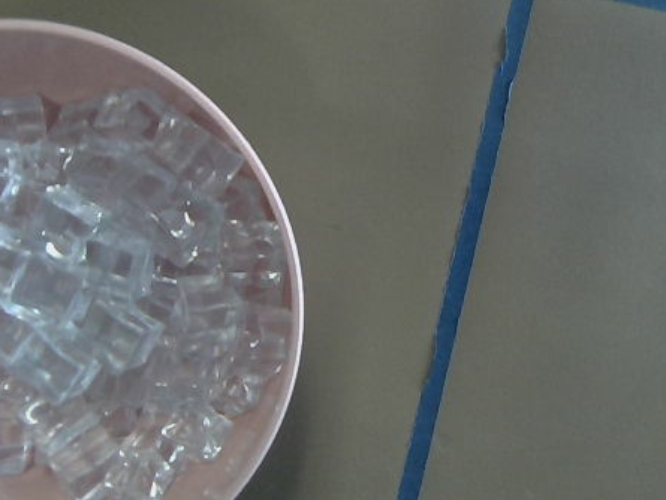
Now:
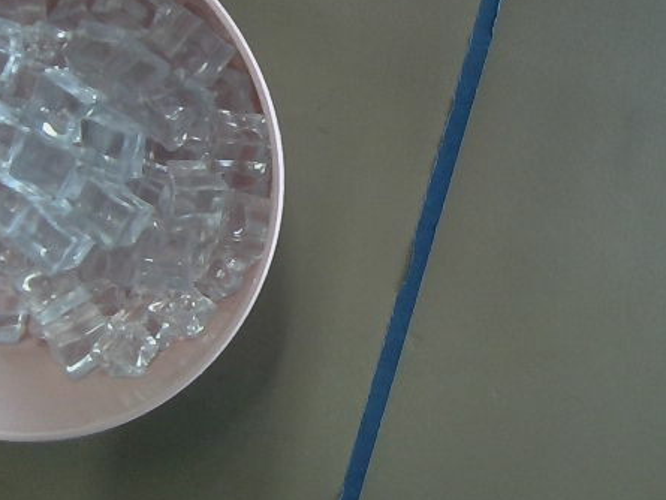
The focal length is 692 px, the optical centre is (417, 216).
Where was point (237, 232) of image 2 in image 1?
[253, 345]
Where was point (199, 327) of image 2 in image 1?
[216, 448]
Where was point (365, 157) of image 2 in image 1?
[381, 252]
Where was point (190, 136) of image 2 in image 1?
[201, 250]
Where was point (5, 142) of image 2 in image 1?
[6, 266]
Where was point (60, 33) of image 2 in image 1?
[61, 149]
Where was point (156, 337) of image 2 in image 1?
[170, 461]
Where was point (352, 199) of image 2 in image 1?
[369, 297]
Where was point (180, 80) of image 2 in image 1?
[188, 192]
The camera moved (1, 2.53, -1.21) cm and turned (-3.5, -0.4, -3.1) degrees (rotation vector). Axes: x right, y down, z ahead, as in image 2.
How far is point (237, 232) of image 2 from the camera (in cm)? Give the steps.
Match in image 1: (253, 345)
Lens distortion: small
With the camera's turn undone = (253, 345) rotated by (3.5, 0.4, 3.1) degrees = (254, 293)
Parallax in y = 293 - 232 = 61 px
Pixels from centre = 293 - 216 = 77 px
Depth = (focal length * move down - pixels from centre * move ahead) / parallax = (692 * 2.53 - 77 * (-1.21)) / 61 = (1750.76 - (-93.17)) / 61 = 1843.93 / 61 = 30.2 cm
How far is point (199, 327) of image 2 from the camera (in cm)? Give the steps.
Match in image 1: (216, 448)
Lens distortion: small
With the camera's turn undone = (216, 448) rotated by (3.5, 0.4, 3.1) degrees = (214, 391)
Parallax in y = 391 - 327 = 64 px
Pixels from centre = 391 - 216 = 175 px
Depth = (focal length * move down - pixels from centre * move ahead) / parallax = (692 * 2.53 - 175 * (-1.21)) / 64 = (1750.76 - (-211.75)) / 64 = 1962.51 / 64 = 30.7 cm
